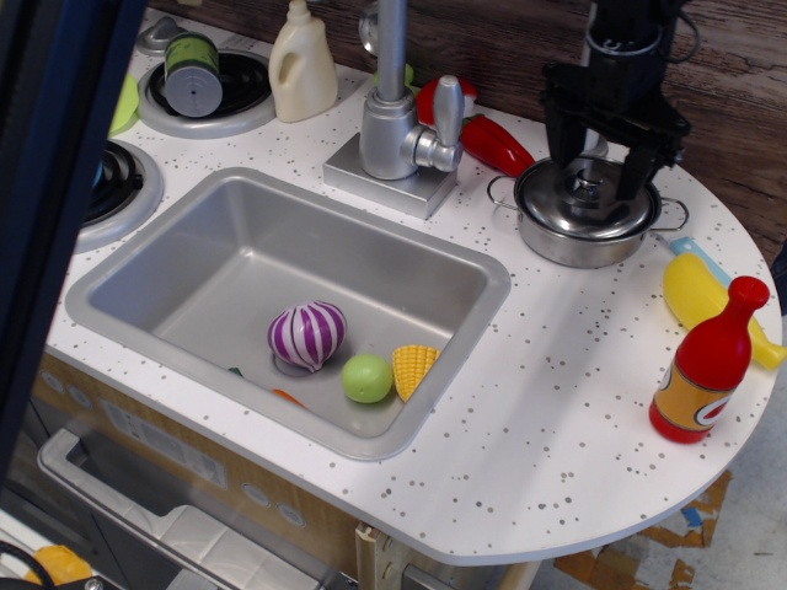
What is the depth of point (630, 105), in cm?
44.7
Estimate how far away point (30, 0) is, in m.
0.146
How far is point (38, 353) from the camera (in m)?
0.179
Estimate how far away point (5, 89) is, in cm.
15.1
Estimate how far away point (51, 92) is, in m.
0.150
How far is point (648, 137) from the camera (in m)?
0.449
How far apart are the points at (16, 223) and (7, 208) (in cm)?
0.4
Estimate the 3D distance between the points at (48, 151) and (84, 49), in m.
0.022
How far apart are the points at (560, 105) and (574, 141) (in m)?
0.042
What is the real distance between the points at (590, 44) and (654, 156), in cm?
8.2
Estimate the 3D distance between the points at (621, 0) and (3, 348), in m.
0.350
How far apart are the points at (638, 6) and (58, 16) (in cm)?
32.9
